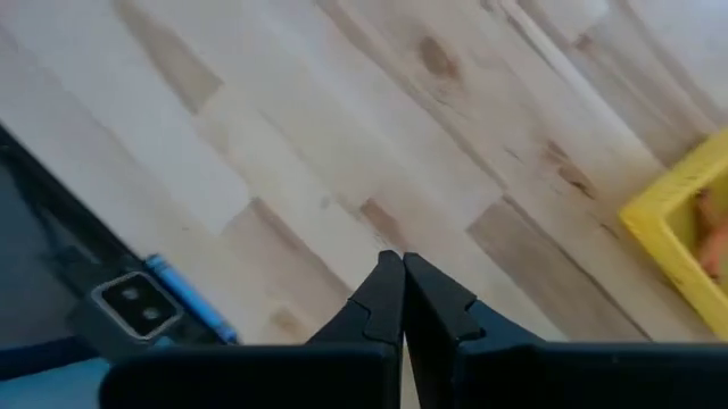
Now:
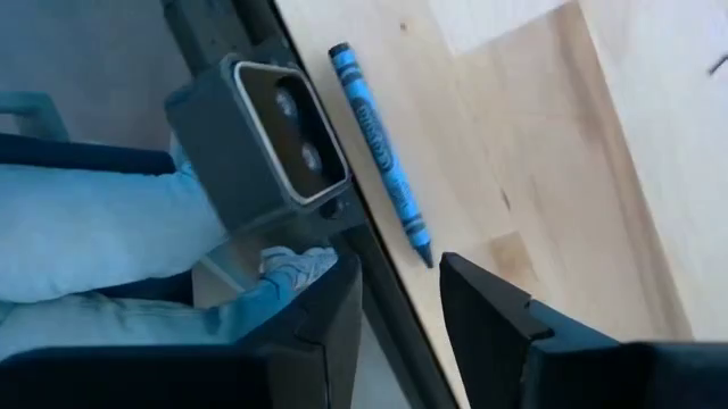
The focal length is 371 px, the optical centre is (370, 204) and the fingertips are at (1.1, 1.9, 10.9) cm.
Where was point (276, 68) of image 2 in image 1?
[124, 278]
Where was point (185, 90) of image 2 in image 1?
[75, 308]
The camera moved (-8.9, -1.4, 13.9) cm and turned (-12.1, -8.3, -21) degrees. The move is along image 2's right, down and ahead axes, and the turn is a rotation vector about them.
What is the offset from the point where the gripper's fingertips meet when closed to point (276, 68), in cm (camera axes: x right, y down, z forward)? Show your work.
Match in image 1: (124, 278)
Lens distortion: small
Corrected for the turn = (124, 278) rotated by (12.1, 8.3, 21) degrees = (198, 121)
Shift in x = 198 - 276 = -78 px
Pixels from centre = 198 - 370 = -172 px
Depth = (focal length × move right - pixels from centre × move ahead) / shift = (371 × (-8.9) - (-172) × 13.9) / (-78) = (-3301.9 - (-2390.8)) / (-78) = -911.1 / (-78) = 11.7 cm
Right of the camera = (x - centre x) × depth / focal length = (276 - 370) × 11.7 / 371 = -3.0 cm
Down from the camera = (y - centre y) × depth / focal length = (68 - 204) × 11.7 / 371 = -4.3 cm
Offset = (right, down, depth) - fingertips = (-3.0, -4.3, 11.7) - (1.1, 1.9, 10.9) = (-4.1, -6.2, 0.8) cm
Between the fingers? no
